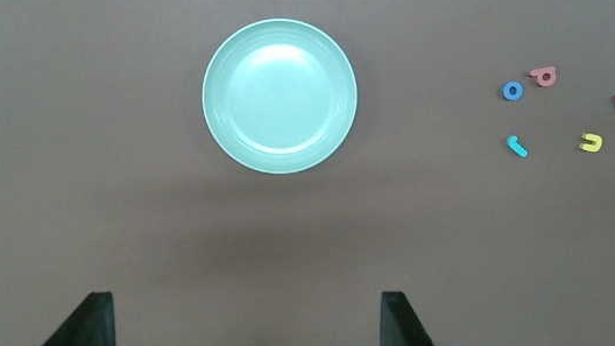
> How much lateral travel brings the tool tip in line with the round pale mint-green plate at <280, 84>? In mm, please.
right by 13
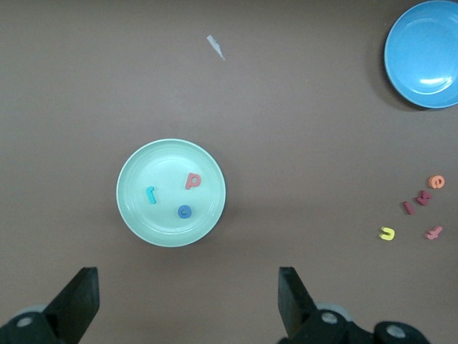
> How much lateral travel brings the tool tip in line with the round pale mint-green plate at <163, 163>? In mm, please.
left by 75
